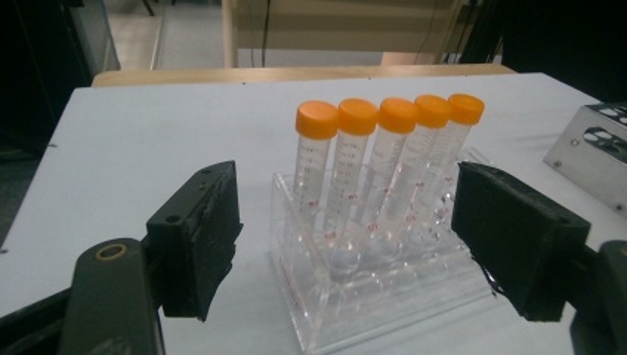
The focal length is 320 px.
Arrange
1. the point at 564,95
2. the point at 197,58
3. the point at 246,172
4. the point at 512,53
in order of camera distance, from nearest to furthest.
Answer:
the point at 246,172
the point at 564,95
the point at 512,53
the point at 197,58

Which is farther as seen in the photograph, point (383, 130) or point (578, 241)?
point (383, 130)

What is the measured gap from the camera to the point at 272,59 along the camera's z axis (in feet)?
7.200

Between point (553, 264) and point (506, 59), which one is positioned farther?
point (506, 59)

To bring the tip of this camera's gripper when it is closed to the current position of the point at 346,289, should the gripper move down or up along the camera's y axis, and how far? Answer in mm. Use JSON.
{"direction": "down", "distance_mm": 48}

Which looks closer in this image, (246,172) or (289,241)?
(289,241)

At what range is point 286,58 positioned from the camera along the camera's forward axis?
2.240m

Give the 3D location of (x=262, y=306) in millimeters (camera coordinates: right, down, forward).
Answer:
(-32, 82, 203)

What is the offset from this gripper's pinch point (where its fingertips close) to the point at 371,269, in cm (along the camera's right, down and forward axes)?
(1.8, 4.2, 4.0)

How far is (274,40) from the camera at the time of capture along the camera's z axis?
155.0 cm

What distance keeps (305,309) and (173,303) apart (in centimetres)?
12.9

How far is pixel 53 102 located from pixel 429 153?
4.691 ft

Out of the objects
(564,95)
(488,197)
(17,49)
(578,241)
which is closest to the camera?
(578,241)

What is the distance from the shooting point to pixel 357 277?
0.484ft

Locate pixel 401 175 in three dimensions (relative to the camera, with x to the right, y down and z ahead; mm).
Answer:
(57, -2, 209)

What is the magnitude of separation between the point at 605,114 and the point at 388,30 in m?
1.516

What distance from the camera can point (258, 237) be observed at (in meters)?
0.245

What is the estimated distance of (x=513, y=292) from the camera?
0.077m

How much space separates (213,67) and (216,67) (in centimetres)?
1.9

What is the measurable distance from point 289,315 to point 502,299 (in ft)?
0.500

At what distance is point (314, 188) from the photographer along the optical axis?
18.5cm

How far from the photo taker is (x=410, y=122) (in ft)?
0.543

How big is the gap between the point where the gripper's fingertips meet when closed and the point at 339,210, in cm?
6.8

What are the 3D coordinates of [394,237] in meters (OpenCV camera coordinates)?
(0.043, 0.031, 0.169)

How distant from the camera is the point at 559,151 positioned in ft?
1.183

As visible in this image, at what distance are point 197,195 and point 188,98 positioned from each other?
35.9 centimetres

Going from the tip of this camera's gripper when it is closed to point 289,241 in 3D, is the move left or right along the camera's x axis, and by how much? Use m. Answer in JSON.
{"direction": "left", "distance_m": 0.025}
